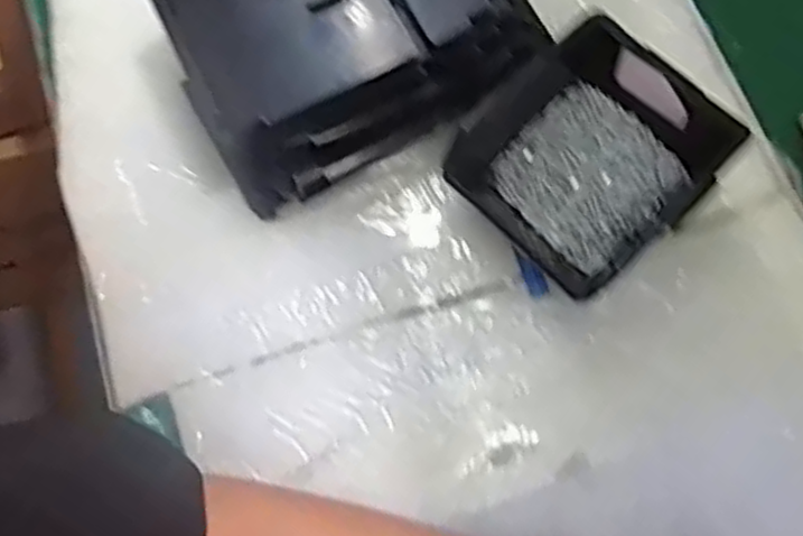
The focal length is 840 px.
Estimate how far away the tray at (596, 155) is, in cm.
49.6
